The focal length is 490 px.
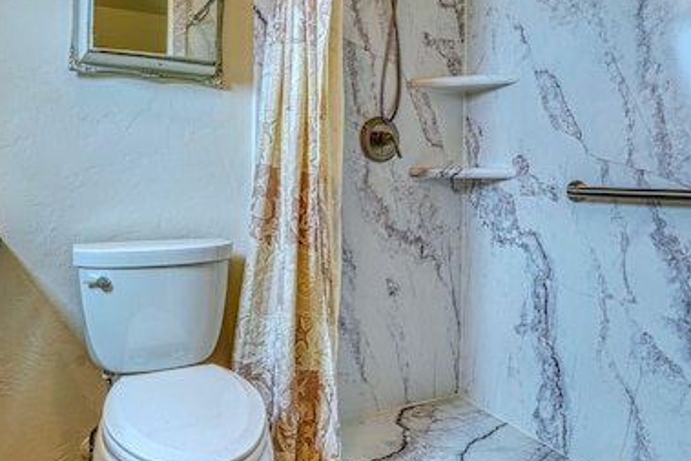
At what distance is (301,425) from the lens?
150 cm

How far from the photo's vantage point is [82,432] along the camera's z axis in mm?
1435

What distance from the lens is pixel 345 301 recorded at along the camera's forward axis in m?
1.79

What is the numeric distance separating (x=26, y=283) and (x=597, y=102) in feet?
5.76

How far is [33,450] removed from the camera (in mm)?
1368

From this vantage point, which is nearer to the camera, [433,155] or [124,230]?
[124,230]

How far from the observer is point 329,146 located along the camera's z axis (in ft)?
4.61

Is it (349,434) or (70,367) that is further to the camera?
(349,434)

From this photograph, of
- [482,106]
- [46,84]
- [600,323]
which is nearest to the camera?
[46,84]

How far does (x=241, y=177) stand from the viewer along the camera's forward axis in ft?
5.12

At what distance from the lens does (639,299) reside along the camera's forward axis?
1.53 m

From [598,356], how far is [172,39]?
62.8 inches

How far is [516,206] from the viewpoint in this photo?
184 centimetres

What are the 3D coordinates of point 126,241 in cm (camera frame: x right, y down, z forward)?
(-65, 3, 139)

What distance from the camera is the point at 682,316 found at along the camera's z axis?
144 cm

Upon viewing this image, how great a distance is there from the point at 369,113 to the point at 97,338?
115 cm

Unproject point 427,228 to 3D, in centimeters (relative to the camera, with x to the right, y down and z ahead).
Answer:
(30, -2, 196)

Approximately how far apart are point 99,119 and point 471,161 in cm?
136

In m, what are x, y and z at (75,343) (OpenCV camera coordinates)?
(-0.79, 0.33, 1.39)

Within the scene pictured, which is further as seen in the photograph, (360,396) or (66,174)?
(360,396)

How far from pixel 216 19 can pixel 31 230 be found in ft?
2.70

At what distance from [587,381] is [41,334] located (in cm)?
164

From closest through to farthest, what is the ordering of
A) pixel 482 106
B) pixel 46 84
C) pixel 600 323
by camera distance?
pixel 46 84
pixel 600 323
pixel 482 106
